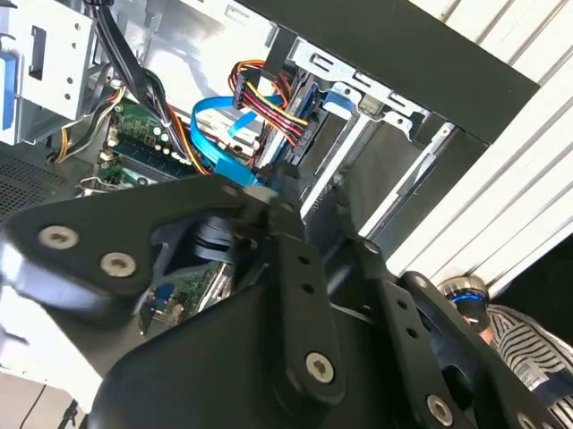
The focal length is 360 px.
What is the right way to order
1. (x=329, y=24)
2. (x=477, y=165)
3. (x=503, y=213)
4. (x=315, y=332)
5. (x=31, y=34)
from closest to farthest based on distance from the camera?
(x=315, y=332)
(x=329, y=24)
(x=31, y=34)
(x=477, y=165)
(x=503, y=213)

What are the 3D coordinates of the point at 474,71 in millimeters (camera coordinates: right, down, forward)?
(95, -70, 175)

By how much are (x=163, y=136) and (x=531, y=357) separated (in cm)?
66.7

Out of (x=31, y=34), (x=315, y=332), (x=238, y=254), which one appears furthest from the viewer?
(x=31, y=34)

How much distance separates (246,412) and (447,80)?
17.9 centimetres

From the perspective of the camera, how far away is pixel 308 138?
22.2 centimetres

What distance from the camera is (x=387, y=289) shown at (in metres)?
0.10

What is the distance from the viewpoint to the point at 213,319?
7.4cm

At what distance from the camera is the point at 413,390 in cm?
7.1

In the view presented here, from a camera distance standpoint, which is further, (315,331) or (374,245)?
(374,245)

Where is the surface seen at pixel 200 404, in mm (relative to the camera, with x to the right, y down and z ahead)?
(-14, 32, 58)

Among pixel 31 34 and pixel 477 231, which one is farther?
pixel 477 231

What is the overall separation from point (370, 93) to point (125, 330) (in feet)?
0.55

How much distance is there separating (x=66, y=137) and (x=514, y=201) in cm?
50.1

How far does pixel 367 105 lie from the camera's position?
21.3 centimetres

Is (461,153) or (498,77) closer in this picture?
(498,77)

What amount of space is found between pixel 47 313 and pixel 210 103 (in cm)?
19.0

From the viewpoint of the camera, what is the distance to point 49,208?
0.242 feet

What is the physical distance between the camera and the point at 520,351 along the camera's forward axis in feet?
1.99

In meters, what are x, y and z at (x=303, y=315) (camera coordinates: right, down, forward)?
(0.004, 0.022, 0.076)

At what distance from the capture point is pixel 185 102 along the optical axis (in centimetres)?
37.3

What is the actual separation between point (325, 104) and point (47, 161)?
326 millimetres

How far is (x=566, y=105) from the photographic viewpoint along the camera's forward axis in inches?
14.01
